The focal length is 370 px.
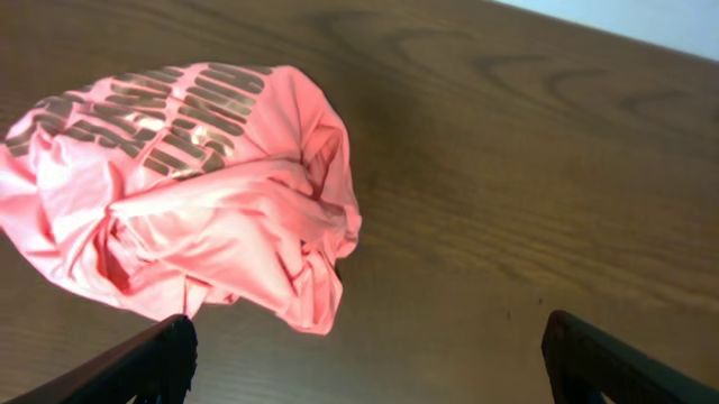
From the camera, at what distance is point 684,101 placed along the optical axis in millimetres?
475

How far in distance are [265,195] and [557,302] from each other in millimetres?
312

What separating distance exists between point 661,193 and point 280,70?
18.05 inches

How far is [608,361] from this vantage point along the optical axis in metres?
0.07

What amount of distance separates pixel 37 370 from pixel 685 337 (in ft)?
2.03

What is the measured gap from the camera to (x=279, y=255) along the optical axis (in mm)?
312

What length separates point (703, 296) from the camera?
15.88 inches

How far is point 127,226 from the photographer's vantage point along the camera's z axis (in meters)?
0.31

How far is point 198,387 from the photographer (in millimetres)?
308

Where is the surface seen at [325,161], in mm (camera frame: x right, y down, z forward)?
(-37, -42, 370)

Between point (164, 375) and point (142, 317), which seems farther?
point (142, 317)

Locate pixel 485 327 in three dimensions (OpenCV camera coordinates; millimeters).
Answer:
(122, 123, 359)

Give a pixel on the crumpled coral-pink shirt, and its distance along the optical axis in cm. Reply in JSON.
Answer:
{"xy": [192, 191], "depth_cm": 30.7}

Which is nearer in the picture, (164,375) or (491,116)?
(164,375)

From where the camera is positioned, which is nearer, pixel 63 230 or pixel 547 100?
pixel 63 230

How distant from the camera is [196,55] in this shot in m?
0.39

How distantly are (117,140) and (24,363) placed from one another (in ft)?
0.64

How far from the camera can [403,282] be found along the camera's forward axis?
35.8 centimetres
